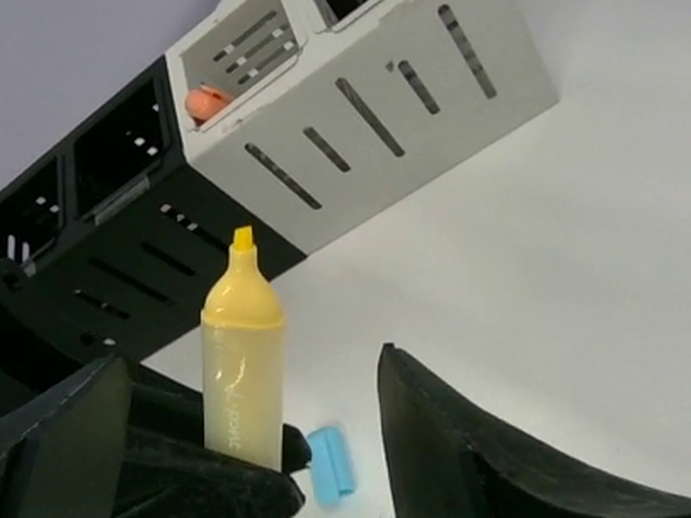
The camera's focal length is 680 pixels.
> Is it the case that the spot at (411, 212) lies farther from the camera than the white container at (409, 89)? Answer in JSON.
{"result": true}
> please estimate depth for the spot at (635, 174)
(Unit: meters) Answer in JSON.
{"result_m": 0.376}
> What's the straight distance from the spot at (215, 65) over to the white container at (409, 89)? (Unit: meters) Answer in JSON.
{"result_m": 0.135}
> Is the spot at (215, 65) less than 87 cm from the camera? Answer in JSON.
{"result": true}
